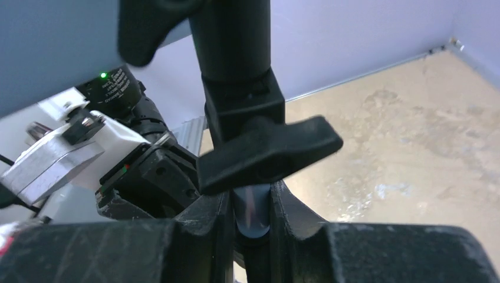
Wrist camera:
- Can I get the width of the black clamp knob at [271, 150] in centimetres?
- 1.9cm
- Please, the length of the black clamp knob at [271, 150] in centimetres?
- 4.2cm
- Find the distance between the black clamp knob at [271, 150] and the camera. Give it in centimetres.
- 7.1cm
